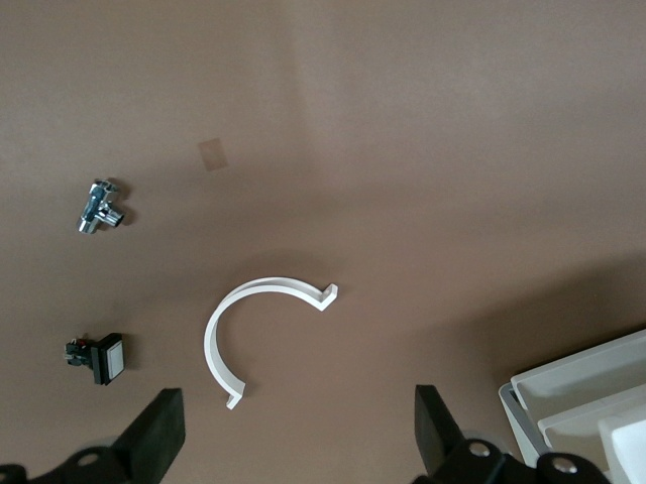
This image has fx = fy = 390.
| depth to the black switch at pixel column 97, row 359 | 44 cm |
| the small metal fitting at pixel column 99, row 205 z distance from camera | 40 cm |
| viewer distance to point column 615, row 209 | 42 cm |
